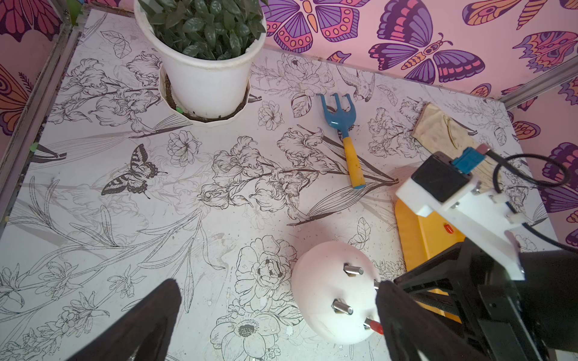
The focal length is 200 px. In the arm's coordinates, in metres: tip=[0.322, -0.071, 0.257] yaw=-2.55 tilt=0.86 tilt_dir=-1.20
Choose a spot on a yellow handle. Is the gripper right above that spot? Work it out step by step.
Yellow handle: at (356, 173)
Spot straight below the gripper: (240, 270)
Error right in the image: about 0.211 m
Error up in the image: about 0.163 m
Image right, in the arm's axes = (cos(yaw), sin(yaw)) = (cos(-2.55), sin(-2.55)) = (-0.830, -0.558)
Image up, in the arm's axes = (-sin(yaw), cos(yaw)) = (0.558, -0.830)
Move = error right * image right + error up * image up = 0.211 * (-0.830, -0.558) + 0.163 * (0.558, -0.830) = (-0.084, -0.253) m
Target = tip + move = (0.322, -0.071) + (-0.084, -0.253) = (0.238, -0.324) m
Length of the move = sqrt((-0.084)^2 + (-0.253)^2) = 0.267 m
Lined up (within 0.02 m)? 0.267 >= 0.02, so no
